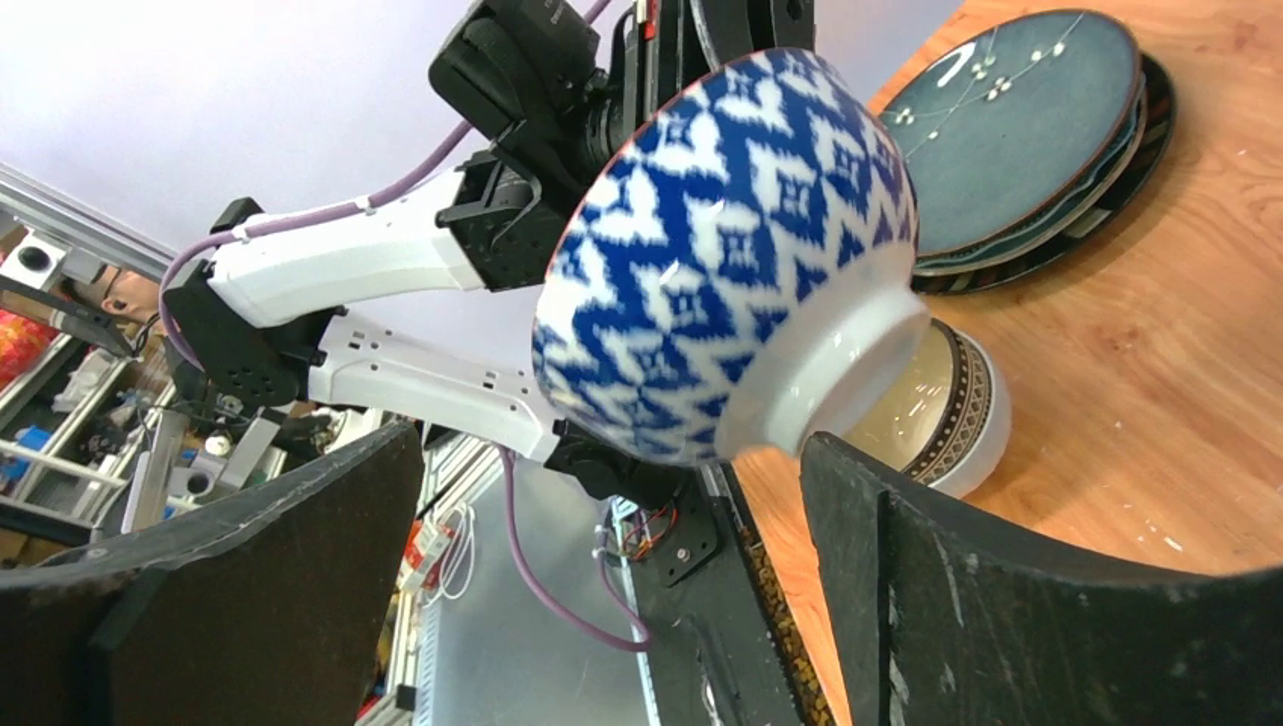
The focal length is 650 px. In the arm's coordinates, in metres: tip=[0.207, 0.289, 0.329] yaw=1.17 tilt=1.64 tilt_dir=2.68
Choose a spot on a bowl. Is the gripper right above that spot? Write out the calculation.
Bowl: pixel (733, 321)
Going straight down, the gripper lands at: (635, 453)
Error right in the image ≈ 0.041 m
Error up in the image ≈ 0.004 m
Image right, in the arm's axes = (cos(yaw), sin(yaw)) = (cos(1.17), sin(1.17)) = (0.390, 0.921)
Image up, in the arm's axes = (-sin(yaw), cos(yaw)) = (-0.921, 0.390)
Move = error right * image right + error up * image up = 0.041 * (0.390, 0.921) + 0.004 * (-0.921, 0.390) = (0.012, 0.039) m
Target = tip + move = (0.207, 0.289) + (0.012, 0.039) = (0.219, 0.328) m
Length of the move = sqrt(0.012^2 + 0.039^2) = 0.041 m
Lined up (within 0.02 m)? 0.041 >= 0.02, so no
